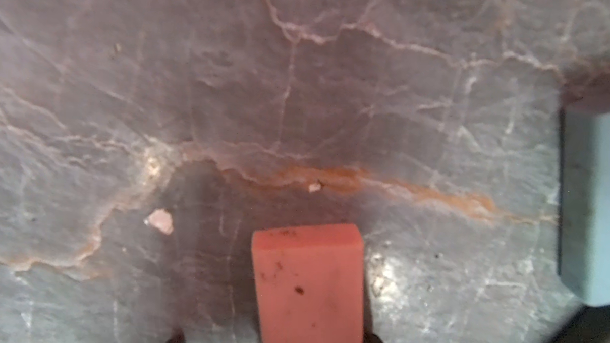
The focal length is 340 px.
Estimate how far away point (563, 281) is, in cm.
8.6
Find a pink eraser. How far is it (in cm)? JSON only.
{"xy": [308, 260], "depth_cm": 7.5}
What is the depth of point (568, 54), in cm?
7.1
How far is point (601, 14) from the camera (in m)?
0.07
